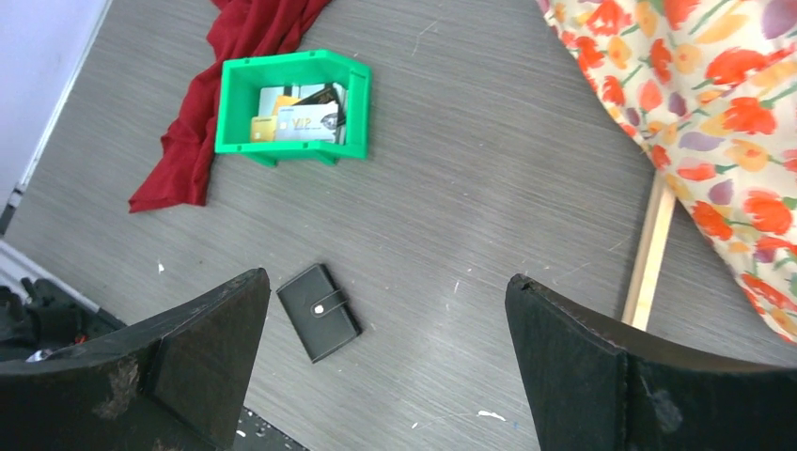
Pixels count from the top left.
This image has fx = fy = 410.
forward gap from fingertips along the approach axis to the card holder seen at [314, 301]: 17 centimeters.
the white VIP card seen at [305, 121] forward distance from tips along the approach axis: 37 centimeters.
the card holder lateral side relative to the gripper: Left.
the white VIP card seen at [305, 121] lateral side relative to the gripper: Left.
